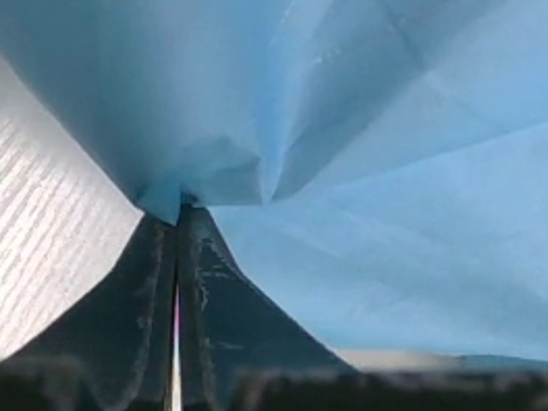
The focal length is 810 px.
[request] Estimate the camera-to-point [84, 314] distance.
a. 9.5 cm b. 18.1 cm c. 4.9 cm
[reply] a.
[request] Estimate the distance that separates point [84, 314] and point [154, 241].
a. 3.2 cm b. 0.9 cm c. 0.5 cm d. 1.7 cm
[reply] a.
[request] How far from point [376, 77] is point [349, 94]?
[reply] 0.5 cm
